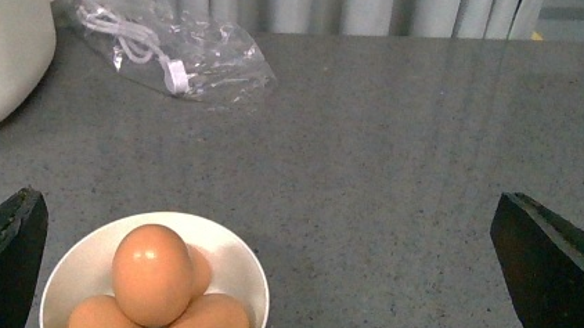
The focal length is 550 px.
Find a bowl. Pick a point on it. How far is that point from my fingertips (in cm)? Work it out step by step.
Where the fingertips would meet: at (258, 207), depth ≈ 10.0 cm
Bowl: at (80, 276), depth ≈ 30.9 cm
Forward = object depth - fingertip depth = 30.9 - 10.0 = 20.9 cm
Right of the fingertips ≈ -8.4 cm
Down from the fingertips ≈ 8.6 cm
Total distance = sqrt(forward^2 + right^2 + down^2) = sqrt(20.9^2 + (-8.4)^2 + 8.6^2) = 24.1 cm
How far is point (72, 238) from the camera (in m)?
0.381
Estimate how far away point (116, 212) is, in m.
0.403
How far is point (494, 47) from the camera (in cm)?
63.8
